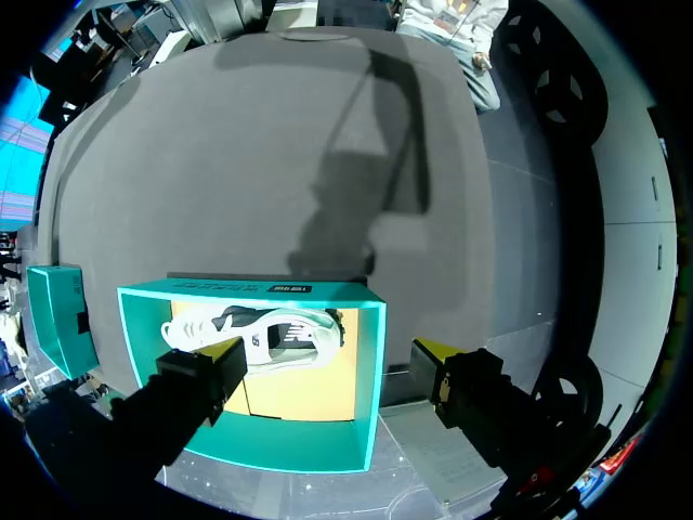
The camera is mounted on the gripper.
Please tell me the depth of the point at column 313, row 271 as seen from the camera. From where the picture was taken, the point at column 313, row 271 is about 0.370 m away.
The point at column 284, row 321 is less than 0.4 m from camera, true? yes
